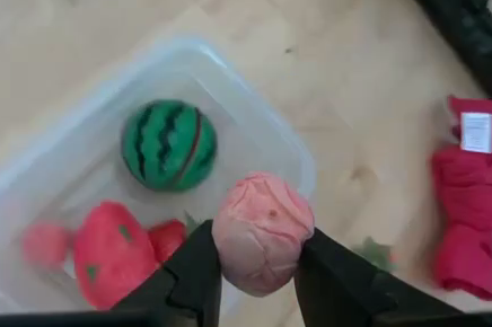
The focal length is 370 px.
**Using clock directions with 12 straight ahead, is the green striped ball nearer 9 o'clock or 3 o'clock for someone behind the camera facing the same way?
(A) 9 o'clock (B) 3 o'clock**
A

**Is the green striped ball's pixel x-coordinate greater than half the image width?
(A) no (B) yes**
A

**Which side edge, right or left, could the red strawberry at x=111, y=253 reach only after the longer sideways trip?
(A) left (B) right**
B

